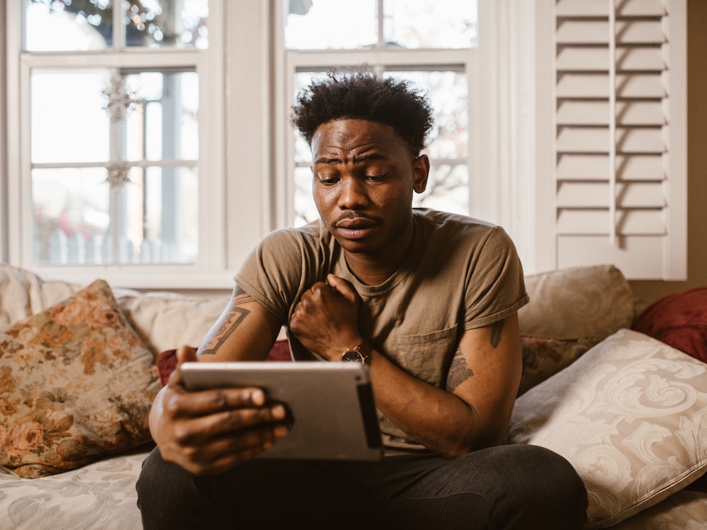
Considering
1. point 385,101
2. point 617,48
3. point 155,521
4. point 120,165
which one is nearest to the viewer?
point 155,521

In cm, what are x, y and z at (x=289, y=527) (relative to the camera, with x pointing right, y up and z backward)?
(-12, -51, -117)

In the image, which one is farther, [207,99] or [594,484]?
[207,99]

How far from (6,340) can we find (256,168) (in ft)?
3.31

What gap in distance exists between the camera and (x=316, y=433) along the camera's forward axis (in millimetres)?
880

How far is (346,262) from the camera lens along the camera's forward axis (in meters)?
1.40

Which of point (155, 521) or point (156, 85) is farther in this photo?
point (156, 85)

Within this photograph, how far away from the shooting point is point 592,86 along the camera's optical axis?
78.8 inches

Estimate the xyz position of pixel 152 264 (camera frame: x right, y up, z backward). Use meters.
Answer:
(-0.79, 0.00, -2.38)

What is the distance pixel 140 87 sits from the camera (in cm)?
237

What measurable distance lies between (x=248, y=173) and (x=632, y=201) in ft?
4.47

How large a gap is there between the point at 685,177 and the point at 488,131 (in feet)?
2.26

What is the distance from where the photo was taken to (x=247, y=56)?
7.42 feet

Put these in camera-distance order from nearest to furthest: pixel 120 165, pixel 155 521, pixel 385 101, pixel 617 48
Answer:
pixel 155 521 < pixel 385 101 < pixel 617 48 < pixel 120 165

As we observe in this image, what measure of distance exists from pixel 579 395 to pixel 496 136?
1.15 meters

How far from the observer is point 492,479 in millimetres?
1009

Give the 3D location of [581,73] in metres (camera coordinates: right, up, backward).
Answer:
(0.78, 0.65, -2.03)

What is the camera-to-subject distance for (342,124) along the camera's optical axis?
130 centimetres

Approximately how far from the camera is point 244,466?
1.16 metres

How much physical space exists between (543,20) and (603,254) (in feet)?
2.68

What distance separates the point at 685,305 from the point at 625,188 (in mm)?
530

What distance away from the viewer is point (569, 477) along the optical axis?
100 cm
